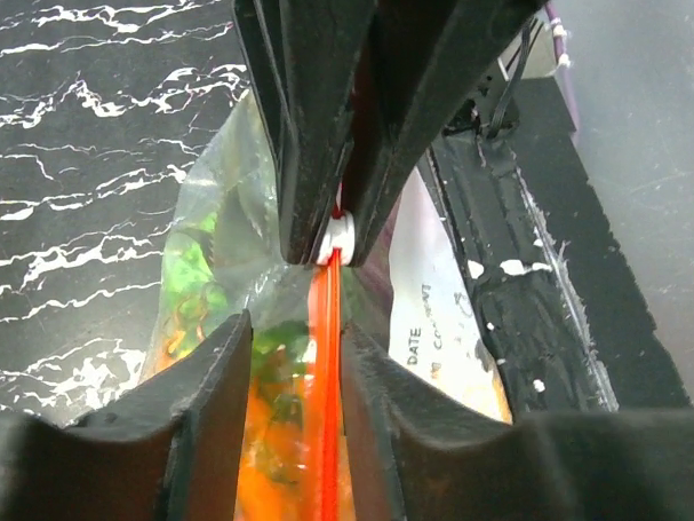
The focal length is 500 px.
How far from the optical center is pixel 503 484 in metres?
0.041

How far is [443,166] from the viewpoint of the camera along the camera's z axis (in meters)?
0.429

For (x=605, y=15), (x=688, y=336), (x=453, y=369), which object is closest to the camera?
(x=453, y=369)

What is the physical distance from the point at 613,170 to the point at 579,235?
0.075m

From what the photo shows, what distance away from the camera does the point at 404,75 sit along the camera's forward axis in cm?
10.8

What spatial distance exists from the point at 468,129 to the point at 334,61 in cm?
37.4

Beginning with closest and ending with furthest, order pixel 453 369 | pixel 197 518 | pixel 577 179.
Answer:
pixel 197 518
pixel 453 369
pixel 577 179

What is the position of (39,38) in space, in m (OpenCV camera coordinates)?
(-0.314, -0.227, 0.477)

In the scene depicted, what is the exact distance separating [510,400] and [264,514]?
0.822 ft

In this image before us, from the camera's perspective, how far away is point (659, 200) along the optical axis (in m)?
0.421

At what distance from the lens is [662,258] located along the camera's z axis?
0.399 metres

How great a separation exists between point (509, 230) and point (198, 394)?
35.7 centimetres

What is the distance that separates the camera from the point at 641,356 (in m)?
0.363

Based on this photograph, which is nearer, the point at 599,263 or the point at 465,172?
the point at 599,263

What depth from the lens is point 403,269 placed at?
0.172 metres

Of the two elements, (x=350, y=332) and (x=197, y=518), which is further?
(x=350, y=332)

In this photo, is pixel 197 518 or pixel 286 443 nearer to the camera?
pixel 197 518

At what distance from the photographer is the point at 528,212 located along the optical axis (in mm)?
413

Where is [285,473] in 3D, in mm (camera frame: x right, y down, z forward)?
(-18, 62, 142)

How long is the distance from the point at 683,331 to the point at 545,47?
0.280 m

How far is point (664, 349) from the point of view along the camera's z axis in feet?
1.200

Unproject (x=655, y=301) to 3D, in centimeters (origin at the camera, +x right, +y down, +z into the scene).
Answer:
(22.6, 3.1, 38.3)

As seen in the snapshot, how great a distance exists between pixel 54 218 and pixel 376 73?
371 millimetres
